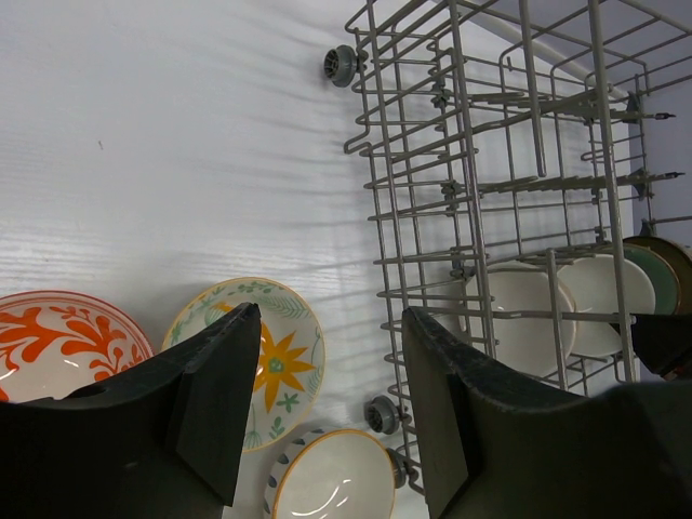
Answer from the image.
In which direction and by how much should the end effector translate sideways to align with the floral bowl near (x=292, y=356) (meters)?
Around 0.039 metres left.
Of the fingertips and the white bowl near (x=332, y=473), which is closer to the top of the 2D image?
The fingertips are nearer the top of the 2D image than the white bowl near (x=332, y=473).
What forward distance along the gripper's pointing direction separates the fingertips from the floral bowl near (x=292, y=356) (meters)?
Roughly 0.075 metres ahead of the tips.
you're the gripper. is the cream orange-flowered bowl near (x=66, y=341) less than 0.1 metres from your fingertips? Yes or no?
No
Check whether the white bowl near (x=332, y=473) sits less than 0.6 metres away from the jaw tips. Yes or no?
Yes
